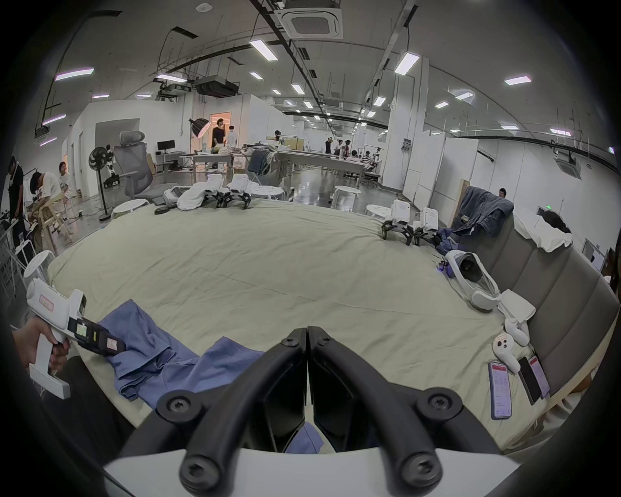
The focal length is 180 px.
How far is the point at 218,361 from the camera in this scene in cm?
24.9

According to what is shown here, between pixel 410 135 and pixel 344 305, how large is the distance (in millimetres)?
6315

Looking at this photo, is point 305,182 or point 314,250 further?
point 305,182

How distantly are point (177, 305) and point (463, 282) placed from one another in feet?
2.693

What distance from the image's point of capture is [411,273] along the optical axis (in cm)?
56.9

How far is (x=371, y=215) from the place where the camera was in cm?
137.5

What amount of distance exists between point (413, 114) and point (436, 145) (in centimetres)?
259.0

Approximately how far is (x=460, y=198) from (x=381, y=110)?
7155mm

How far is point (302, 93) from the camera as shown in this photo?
555.1 centimetres

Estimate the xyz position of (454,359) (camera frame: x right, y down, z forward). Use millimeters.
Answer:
(323, 250, 278)

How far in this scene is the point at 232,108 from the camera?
5247 mm

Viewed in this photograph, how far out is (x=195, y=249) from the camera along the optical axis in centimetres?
53.3

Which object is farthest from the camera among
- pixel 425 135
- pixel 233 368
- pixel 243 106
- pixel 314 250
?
pixel 243 106

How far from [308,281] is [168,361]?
374 mm

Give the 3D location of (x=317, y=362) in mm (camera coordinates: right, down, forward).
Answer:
(3, 54, 77)

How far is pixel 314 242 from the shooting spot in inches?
26.74

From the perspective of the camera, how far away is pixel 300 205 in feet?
3.492

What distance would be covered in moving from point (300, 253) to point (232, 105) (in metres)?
7.742

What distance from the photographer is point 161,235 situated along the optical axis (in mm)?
578

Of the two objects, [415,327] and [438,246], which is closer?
[415,327]

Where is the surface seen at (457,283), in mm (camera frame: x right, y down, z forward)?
(543, 127, 532)

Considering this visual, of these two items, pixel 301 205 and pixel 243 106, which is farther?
pixel 243 106

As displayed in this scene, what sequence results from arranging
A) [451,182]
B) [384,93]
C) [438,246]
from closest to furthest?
[438,246] < [451,182] < [384,93]
